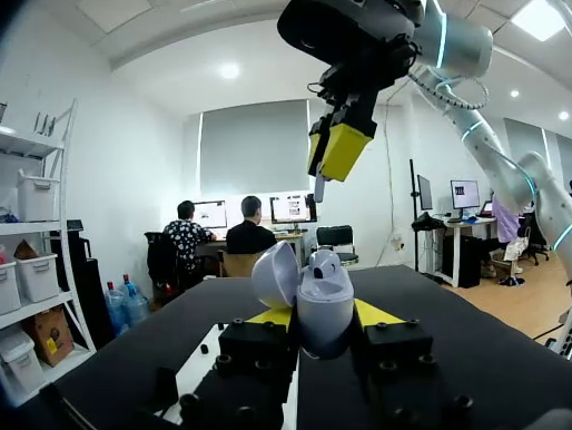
Measured from the camera, the spot at pixel [347, 256] is 1.87 m away.
The estimated depth of the spot at pixel [418, 208] from the camera is 2.51 m.
From the lens, the spot at pixel [518, 211] is about 0.38 m away.
